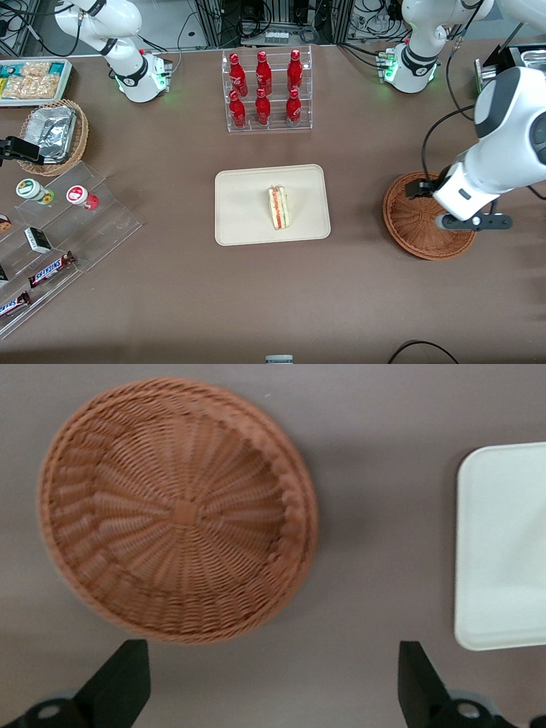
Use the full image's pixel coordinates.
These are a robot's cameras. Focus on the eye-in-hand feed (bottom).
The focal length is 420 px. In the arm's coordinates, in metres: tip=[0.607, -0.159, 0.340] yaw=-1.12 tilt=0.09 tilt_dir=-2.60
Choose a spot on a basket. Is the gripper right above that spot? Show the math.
Basket: pixel (174, 512)
Going straight down, the gripper lands at: (292, 490)
Error right in the image: about -0.137 m
Error up in the image: about -0.031 m
Image right, in the arm's axes = (cos(yaw), sin(yaw)) = (cos(-1.12), sin(-1.12)) = (0.436, -0.900)
Image up, in the arm's axes = (-sin(yaw), cos(yaw)) = (0.900, 0.436)
Move = error right * image right + error up * image up = -0.137 * (0.436, -0.900) + (-0.031) * (0.900, 0.436) = (-0.088, 0.110) m
Target = tip + move = (0.607, -0.159) + (-0.088, 0.110) = (0.519, -0.049) m
Length of the move = sqrt((-0.088)^2 + 0.110^2) = 0.141 m
Lined up (within 0.02 m)? 0.141 >= 0.02, so no
